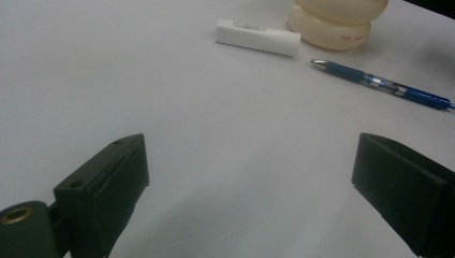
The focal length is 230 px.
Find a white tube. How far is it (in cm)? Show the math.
Position in the image: (240, 34)
Edges: (217, 30), (298, 45)
Apparent size = √((298 − 217)² + (45 − 30)²) = 82 px
Actual size ≈ 8.6 cm
Depth = focal length × actual size / apparent size = 230 × 8.6 / 82 = 24.1 cm
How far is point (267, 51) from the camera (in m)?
0.252
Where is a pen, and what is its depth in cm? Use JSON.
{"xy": [343, 72], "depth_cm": 23.9}
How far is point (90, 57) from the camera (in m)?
0.204
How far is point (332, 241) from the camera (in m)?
0.131
